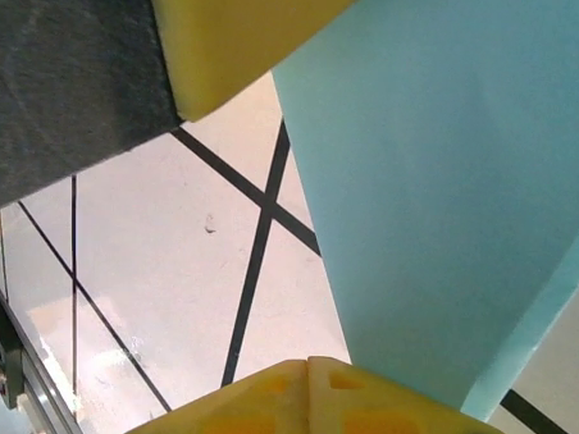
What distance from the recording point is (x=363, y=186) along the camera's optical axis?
0.086 metres

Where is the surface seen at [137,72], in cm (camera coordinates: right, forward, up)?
(-1.8, 5.9, 1.7)

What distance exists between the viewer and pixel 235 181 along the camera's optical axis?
0.117 m

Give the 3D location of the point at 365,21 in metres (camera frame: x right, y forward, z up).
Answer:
(0.012, 0.078, 0.031)

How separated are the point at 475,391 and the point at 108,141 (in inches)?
2.64

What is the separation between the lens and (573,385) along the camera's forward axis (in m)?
0.071

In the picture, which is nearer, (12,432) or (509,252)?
(509,252)

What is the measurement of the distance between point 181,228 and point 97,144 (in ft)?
0.256

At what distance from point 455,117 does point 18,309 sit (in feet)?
1.024

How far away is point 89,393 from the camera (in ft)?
0.798

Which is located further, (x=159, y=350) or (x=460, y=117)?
(x=159, y=350)

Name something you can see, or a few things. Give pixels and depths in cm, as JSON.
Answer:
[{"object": "paper", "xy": [488, 144], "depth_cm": 6.9}]

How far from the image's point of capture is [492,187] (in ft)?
0.231

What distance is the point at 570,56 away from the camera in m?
0.060

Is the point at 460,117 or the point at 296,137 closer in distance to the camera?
the point at 460,117

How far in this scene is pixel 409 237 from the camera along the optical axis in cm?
8.3

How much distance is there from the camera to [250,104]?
10.7 centimetres

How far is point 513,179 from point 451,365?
33mm
